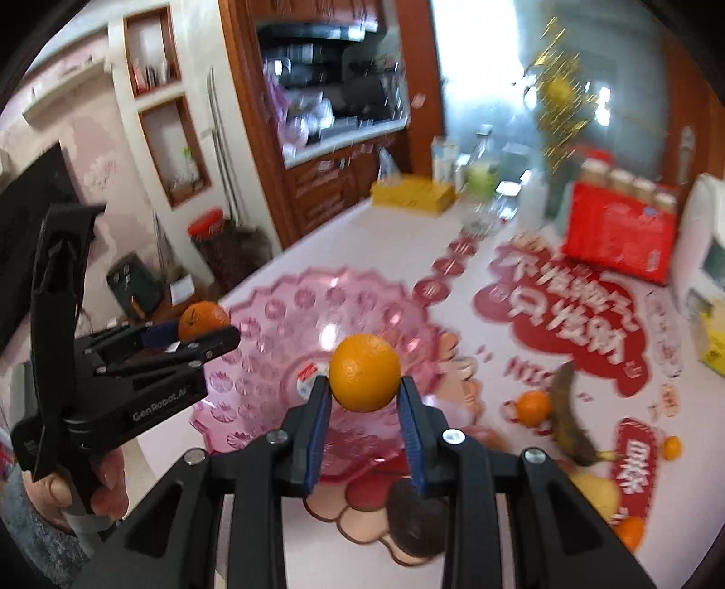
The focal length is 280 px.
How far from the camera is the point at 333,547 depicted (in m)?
0.186

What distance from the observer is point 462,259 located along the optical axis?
1.509 feet

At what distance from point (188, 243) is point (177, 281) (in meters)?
0.227

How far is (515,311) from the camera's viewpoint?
1.189ft

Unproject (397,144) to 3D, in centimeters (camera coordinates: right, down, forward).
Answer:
(26.2, -130.0, 186.1)

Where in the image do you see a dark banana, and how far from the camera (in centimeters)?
(571,417), 21.1 centimeters

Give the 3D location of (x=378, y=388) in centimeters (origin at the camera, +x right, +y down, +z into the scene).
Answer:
(0.6, 3.0, 10.8)

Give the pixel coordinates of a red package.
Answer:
(621, 231)

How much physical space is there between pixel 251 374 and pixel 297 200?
1257mm

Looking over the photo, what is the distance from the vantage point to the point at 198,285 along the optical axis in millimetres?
1264

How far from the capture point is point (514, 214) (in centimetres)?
55.3

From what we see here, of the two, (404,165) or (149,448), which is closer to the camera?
(149,448)

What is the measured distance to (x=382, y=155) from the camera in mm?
1749

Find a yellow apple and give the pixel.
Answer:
[594,494]

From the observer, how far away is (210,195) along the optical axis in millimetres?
1282

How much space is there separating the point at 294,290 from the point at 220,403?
0.584 ft

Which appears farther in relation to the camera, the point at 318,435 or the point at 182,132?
the point at 182,132

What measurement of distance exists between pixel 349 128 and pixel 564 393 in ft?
5.946

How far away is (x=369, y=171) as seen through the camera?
1721 millimetres

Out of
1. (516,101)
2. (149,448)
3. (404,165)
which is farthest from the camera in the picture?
(404,165)

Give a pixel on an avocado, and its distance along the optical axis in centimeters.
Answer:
[417, 521], 16.1 centimeters
